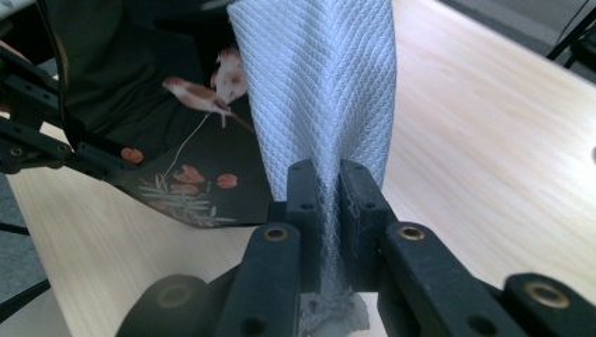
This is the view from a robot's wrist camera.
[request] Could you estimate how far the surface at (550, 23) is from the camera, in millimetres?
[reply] 1239 millimetres
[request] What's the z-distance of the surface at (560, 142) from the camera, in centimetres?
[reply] 33.4 centimetres
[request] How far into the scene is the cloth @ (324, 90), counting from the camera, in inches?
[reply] 3.7 inches
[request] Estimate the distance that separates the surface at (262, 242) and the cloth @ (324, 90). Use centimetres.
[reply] 5.2 centimetres
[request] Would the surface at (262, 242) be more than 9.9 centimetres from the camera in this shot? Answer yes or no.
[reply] no
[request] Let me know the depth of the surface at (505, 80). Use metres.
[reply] 0.377 metres
